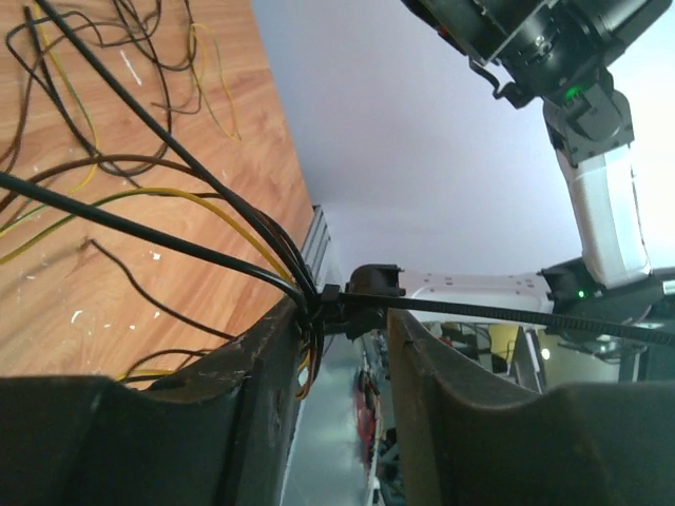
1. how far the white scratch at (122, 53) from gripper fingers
Approx. 28.2 centimetres.
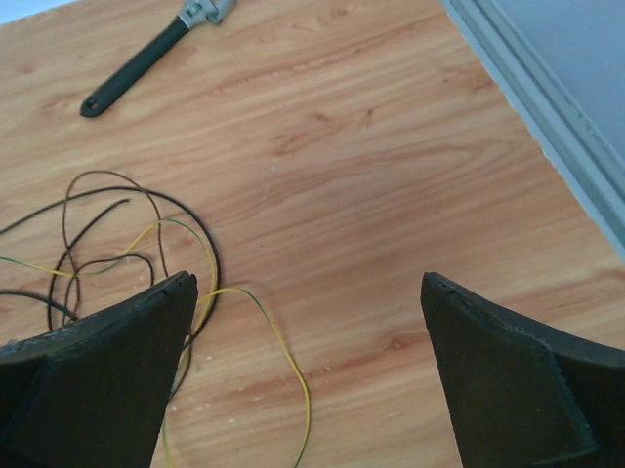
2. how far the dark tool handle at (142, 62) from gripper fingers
Approx. 30.5 centimetres.
